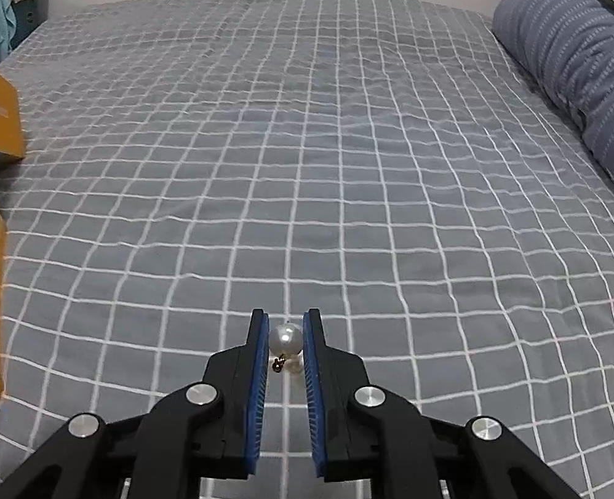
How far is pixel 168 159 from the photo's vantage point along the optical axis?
0.452 m

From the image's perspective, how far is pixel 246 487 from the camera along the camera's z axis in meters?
0.211

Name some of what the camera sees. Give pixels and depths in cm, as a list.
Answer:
- white pearl earring (285,337): 11.8 cm

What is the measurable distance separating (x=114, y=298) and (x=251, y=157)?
0.248 meters

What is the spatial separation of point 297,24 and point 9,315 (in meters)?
0.864

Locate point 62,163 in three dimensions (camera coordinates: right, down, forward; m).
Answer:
(-0.343, -0.118, 0.443)

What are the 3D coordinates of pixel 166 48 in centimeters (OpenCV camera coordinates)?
(-32.7, -46.8, 75.5)

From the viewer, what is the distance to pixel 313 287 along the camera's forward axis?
32.3 cm

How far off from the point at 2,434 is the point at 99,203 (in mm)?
273

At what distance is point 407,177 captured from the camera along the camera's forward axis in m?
0.446

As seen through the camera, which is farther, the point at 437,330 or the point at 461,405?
the point at 437,330

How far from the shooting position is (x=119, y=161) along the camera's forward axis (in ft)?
1.458

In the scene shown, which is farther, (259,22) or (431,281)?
(259,22)

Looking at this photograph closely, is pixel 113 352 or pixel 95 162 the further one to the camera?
pixel 95 162

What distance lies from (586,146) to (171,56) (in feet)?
2.865

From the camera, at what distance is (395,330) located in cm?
29.8

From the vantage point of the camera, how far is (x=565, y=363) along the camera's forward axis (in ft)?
0.888

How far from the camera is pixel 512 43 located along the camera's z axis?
0.741 meters
